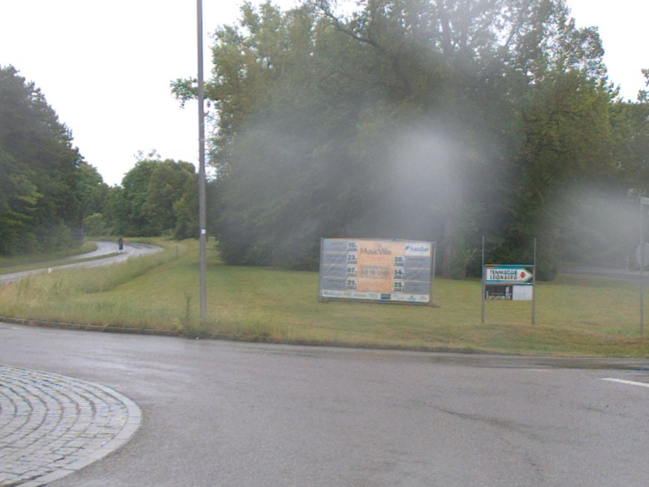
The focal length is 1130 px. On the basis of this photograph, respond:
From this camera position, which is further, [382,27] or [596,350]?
[382,27]

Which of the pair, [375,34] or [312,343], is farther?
[375,34]

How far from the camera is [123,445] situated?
954 centimetres

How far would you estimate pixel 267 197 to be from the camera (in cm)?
7153

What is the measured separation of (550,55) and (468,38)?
288 inches

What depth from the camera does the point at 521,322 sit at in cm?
2796

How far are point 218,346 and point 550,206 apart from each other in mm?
42227

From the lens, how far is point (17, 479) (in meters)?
7.79

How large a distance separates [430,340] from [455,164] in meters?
34.9

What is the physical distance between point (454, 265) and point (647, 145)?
28078 mm

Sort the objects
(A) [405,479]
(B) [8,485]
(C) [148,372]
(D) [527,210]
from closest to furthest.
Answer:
(B) [8,485] → (A) [405,479] → (C) [148,372] → (D) [527,210]

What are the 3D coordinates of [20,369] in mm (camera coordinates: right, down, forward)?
(-4462, 1761, 16585)

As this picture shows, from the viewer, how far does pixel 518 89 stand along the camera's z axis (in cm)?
6554

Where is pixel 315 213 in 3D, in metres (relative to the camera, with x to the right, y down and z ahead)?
(-0.52, -1.67, 68.09)

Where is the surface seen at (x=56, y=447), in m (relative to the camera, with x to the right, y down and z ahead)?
(-2.25, 1.63, 9.46)

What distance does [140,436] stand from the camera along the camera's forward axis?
997 cm

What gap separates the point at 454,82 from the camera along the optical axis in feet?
190

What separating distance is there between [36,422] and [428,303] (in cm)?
2418

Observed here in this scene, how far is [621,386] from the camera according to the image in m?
15.5

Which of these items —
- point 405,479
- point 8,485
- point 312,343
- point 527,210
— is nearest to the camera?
point 8,485

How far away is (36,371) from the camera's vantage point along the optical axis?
16161mm

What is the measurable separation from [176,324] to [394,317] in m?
6.27

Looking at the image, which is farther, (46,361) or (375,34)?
(375,34)
